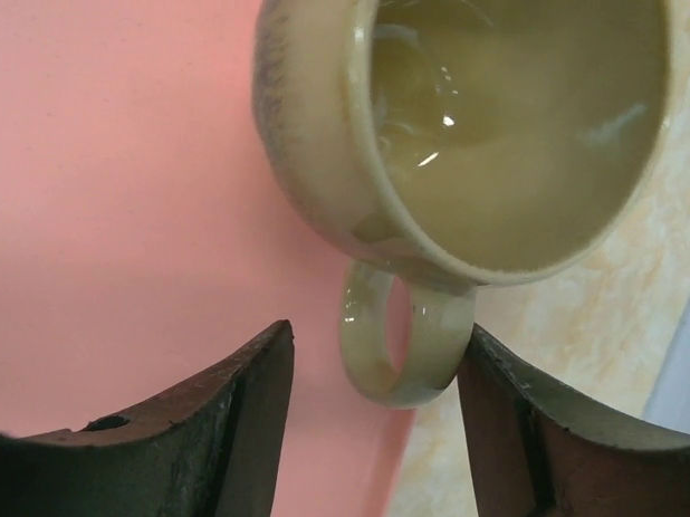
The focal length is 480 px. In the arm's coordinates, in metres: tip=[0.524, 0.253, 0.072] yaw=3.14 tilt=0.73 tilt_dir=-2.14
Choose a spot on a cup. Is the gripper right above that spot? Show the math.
Cup: pixel (526, 80)
Spot straight below the gripper: (373, 337)
Error right in the image ≈ 0.051 m
Error up in the image ≈ 0.077 m
Image right, in the arm's axes = (cos(yaw), sin(yaw)) = (cos(3.14), sin(3.14)) = (-1.000, 0.002)
Image up, in the arm's axes = (-sin(yaw), cos(yaw)) = (-0.002, -1.000)
Move = error right × image right + error up × image up = 0.051 × (-1.000, 0.002) + 0.077 × (-0.002, -1.000) = (-0.051, -0.077) m
New position = tip + move = (0.524, 0.253) + (-0.051, -0.077) = (0.473, 0.176) m
Distance to move = √((-0.051)² + (-0.077)²) = 0.092 m
Lined up (within 0.02 m)? 0.092 ≥ 0.02, so no
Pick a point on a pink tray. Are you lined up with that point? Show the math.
Pink tray: pixel (115, 248)
Spot straight below the gripper: (373, 337)
Error right in the image ≈ -0.069 m
Error up in the image ≈ 0.025 m
Image right, in the arm's axes = (cos(yaw), sin(yaw)) = (cos(3.14), sin(3.14)) = (-1.000, 0.002)
Image up, in the arm's axes = (-sin(yaw), cos(yaw)) = (-0.002, -1.000)
Move = error right × image right + error up × image up = -0.069 × (-1.000, 0.002) + 0.025 × (-0.002, -1.000) = (0.069, -0.025) m
New position = tip + move = (0.524, 0.253) + (0.069, -0.025) = (0.593, 0.228) m
Distance to move = √(0.069² + (-0.025)²) = 0.073 m
Lined up (within 0.02 m)? 0.073 ≥ 0.02, so no
